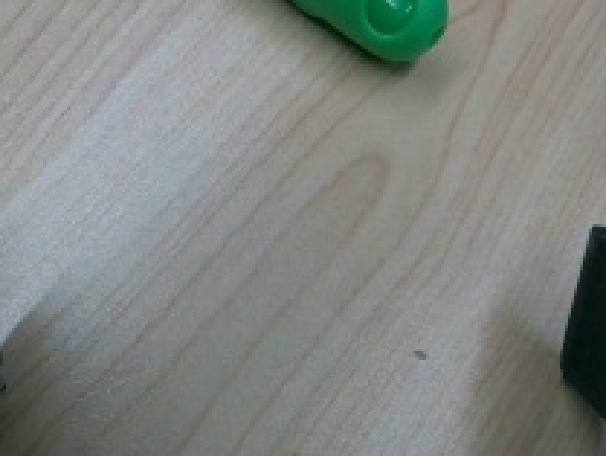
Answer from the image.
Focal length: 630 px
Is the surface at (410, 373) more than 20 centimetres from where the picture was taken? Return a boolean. False
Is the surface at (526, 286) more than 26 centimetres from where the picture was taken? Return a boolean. False
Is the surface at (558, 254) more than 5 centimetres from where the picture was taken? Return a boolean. True
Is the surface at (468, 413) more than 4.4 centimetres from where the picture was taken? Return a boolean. True
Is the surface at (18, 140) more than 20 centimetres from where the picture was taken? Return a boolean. False
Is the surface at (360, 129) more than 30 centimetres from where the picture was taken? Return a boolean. False
